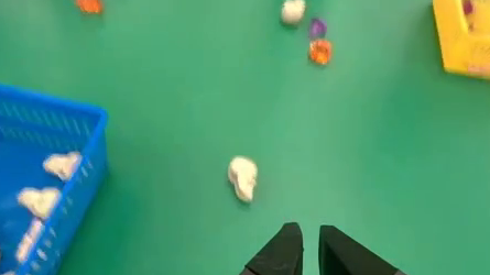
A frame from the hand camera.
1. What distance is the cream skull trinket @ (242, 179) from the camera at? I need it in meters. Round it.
0.27
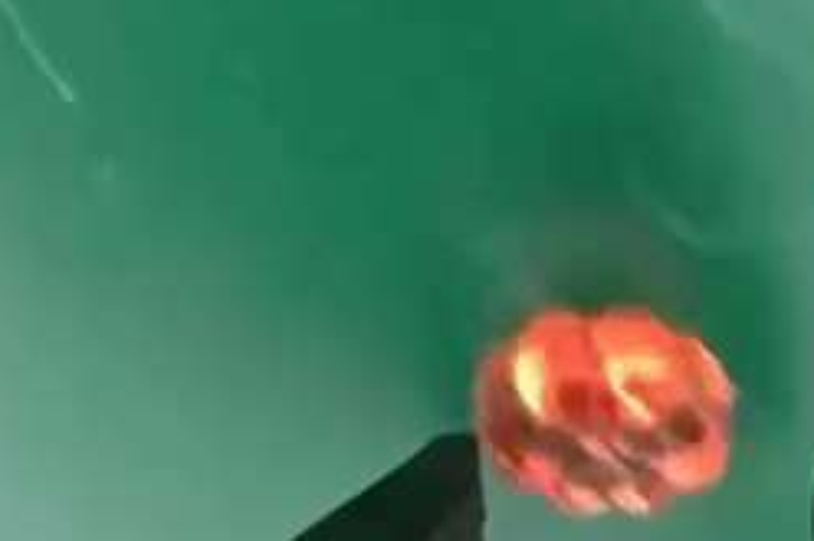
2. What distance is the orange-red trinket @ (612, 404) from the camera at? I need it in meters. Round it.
0.11
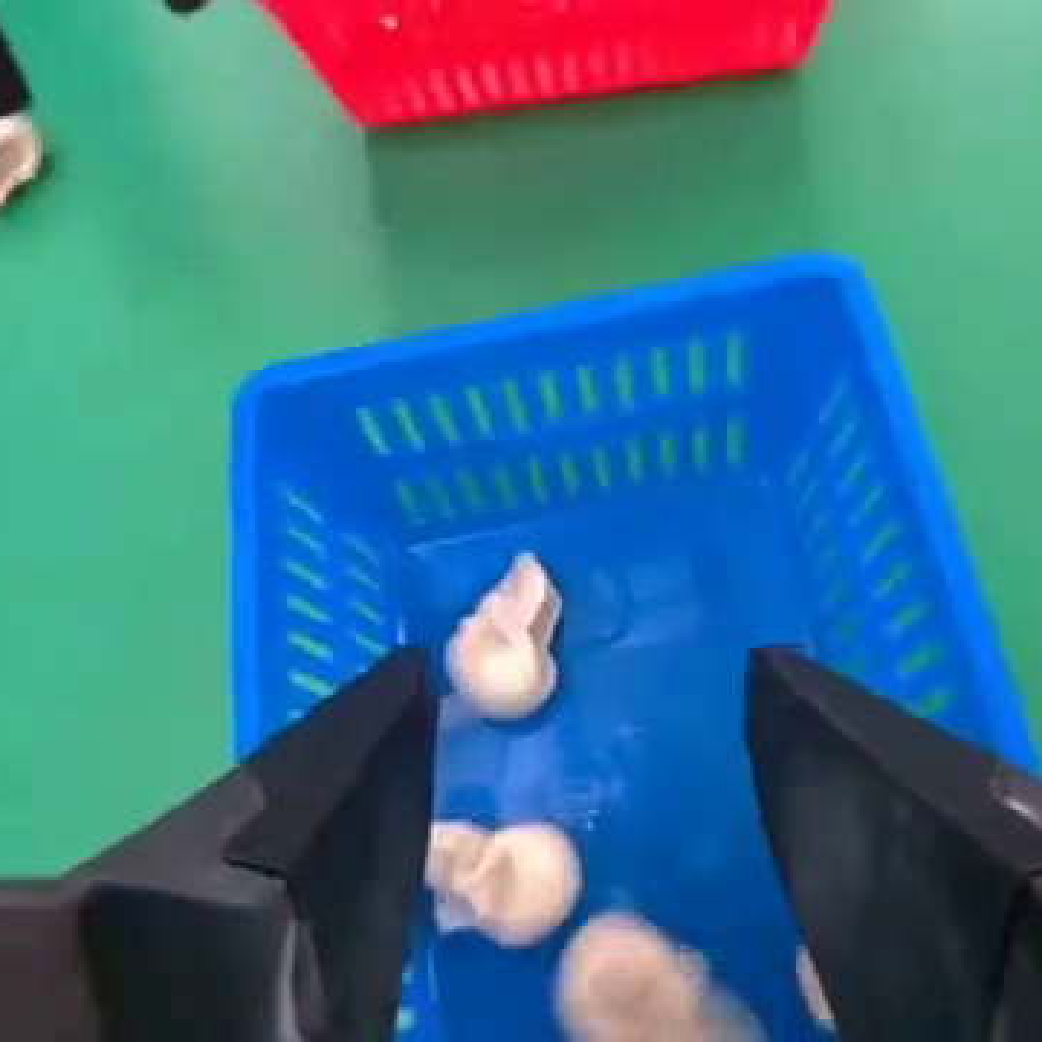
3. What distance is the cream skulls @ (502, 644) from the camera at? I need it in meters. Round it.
0.18
